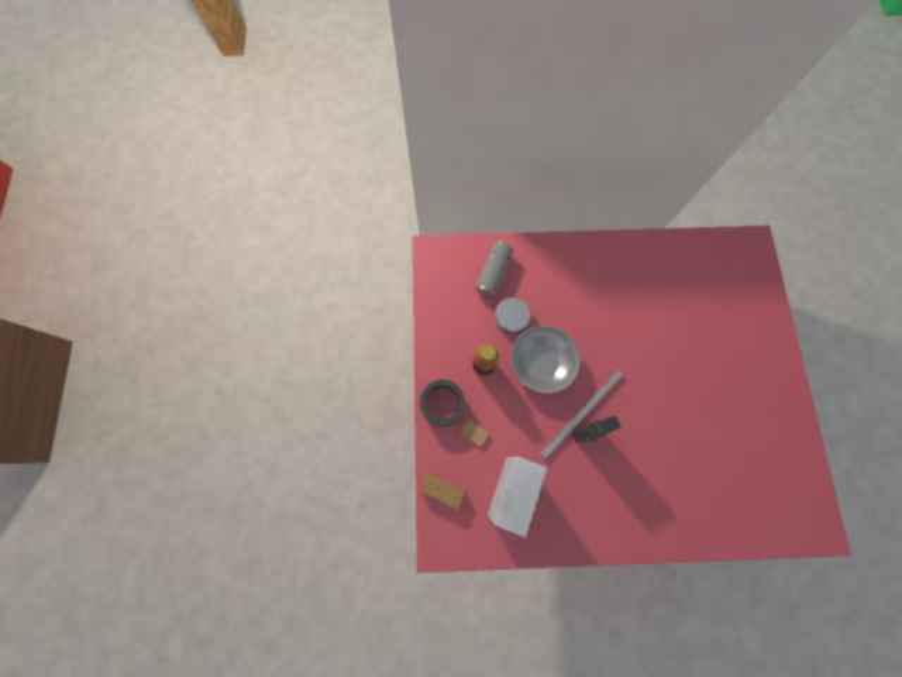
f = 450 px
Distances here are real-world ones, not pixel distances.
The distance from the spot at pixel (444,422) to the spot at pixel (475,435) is 82 mm.
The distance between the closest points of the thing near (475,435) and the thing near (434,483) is 99 mm.
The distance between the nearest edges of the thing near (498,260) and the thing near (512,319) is 21 mm.
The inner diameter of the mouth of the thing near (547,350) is 151 mm.
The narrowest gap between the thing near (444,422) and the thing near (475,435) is 17 mm.
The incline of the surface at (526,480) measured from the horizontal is 0°.
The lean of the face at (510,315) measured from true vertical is 90°.
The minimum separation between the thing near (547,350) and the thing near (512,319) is 12 mm.
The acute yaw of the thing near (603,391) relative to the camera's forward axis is 44°.
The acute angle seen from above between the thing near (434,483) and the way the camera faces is 65°.
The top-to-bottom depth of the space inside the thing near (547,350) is 44 mm.
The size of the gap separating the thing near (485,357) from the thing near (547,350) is 32 mm.
